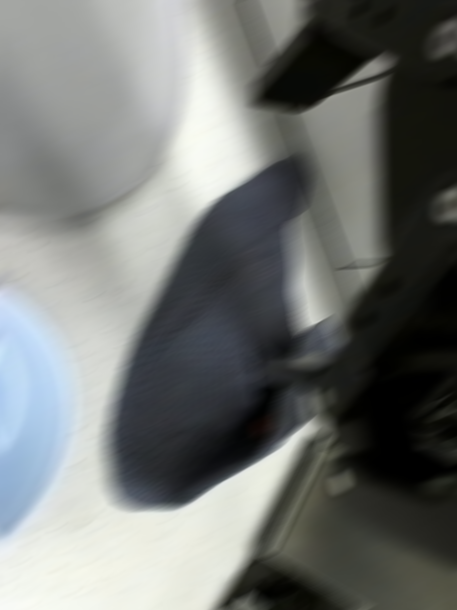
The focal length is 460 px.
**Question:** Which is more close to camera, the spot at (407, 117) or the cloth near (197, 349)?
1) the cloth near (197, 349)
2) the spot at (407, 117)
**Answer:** 2) the spot at (407, 117)

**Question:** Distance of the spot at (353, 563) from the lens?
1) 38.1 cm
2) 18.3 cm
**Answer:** 1) 38.1 cm

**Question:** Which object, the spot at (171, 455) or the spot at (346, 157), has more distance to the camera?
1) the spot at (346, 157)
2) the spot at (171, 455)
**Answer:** 1) the spot at (346, 157)

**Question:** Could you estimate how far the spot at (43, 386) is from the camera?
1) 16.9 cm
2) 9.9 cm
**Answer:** 1) 16.9 cm

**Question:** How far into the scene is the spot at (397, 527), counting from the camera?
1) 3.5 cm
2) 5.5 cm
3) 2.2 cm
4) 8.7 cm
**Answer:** 4) 8.7 cm

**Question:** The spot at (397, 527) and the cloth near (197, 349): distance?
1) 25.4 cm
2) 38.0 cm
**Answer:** 1) 25.4 cm

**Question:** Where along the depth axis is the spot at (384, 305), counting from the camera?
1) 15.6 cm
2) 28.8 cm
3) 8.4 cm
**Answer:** 3) 8.4 cm

